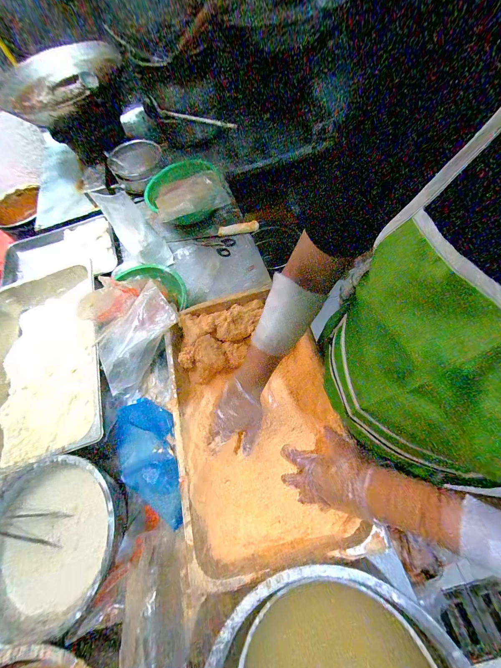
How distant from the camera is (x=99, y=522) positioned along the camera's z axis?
508mm

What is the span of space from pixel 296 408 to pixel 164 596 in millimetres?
431

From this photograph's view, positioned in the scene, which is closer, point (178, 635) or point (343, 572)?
point (343, 572)

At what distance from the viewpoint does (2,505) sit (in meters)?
0.50

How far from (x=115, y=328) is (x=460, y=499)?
2.210ft

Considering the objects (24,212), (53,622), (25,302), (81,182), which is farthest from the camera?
(24,212)

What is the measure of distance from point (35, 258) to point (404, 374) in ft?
4.39

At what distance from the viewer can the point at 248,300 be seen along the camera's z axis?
63.5cm

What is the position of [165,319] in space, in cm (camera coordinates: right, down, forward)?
(-19.1, -3.3, 55.7)

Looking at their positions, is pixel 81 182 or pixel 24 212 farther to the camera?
pixel 24 212

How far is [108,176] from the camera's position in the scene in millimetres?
1050

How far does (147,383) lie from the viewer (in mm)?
665

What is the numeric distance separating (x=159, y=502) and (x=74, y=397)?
37.8cm

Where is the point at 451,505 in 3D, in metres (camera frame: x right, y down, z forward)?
(0.245, 0.210, 0.302)

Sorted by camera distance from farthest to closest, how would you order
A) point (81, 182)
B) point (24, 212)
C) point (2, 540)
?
1. point (24, 212)
2. point (81, 182)
3. point (2, 540)

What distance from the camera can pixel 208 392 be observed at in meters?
0.61

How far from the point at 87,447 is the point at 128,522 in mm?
176

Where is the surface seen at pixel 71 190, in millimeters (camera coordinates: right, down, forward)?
(-971, -778, 1341)

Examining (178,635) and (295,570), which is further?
(178,635)

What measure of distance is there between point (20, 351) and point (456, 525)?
3.643ft

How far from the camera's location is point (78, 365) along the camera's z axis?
28.72 inches

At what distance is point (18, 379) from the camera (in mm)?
731

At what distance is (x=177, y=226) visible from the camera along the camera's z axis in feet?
3.05
